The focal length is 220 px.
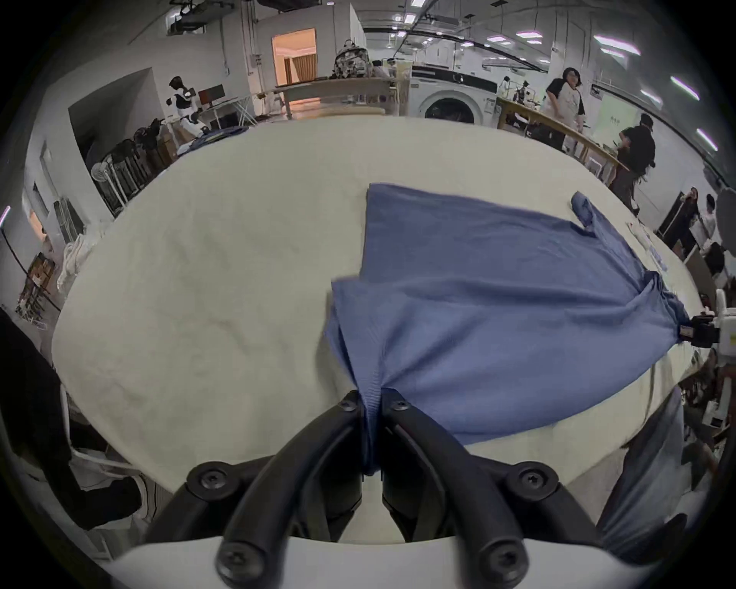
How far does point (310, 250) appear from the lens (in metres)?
0.241

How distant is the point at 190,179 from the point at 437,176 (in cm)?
59.8

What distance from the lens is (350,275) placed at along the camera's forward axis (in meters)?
0.222

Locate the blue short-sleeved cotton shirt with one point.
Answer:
[497, 320]

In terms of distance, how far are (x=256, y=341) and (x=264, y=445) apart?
94 mm

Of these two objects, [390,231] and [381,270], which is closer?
[381,270]

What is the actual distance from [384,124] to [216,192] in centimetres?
58.7

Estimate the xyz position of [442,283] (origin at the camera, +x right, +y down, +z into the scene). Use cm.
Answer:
(6.4, -1.0, 18.0)

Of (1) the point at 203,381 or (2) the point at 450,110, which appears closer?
(1) the point at 203,381

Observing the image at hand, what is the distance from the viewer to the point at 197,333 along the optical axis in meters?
0.180

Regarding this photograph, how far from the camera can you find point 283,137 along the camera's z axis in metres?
0.518

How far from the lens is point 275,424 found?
0.495 feet

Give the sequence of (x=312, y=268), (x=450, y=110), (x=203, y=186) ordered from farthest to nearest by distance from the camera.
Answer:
(x=450, y=110) → (x=203, y=186) → (x=312, y=268)

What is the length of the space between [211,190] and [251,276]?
0.294 metres

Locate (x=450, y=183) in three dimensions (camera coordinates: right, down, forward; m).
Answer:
(0.146, -0.198, 0.339)

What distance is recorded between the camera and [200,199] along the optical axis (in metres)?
0.320

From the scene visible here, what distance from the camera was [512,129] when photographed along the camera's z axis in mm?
3676

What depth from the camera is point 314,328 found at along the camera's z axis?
19.3 cm
